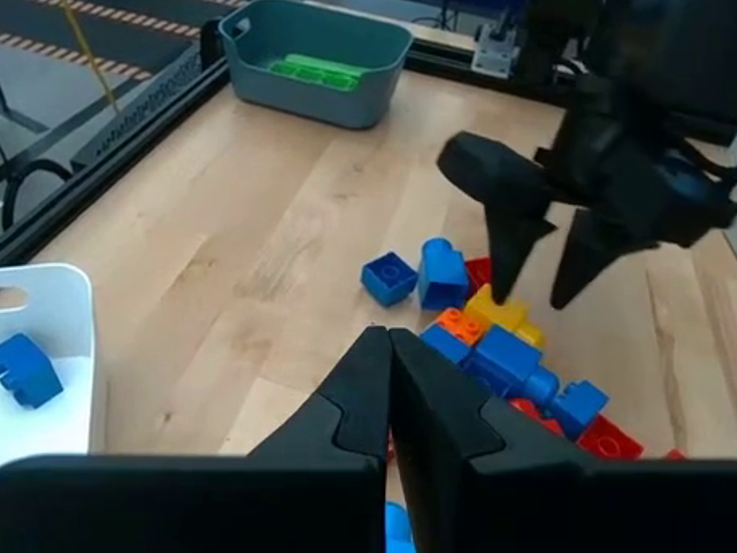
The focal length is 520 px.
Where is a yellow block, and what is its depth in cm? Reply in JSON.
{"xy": [491, 313], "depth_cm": 37.7}
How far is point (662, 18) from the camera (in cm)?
22.6
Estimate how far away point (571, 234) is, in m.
0.372
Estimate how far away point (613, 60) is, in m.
0.274
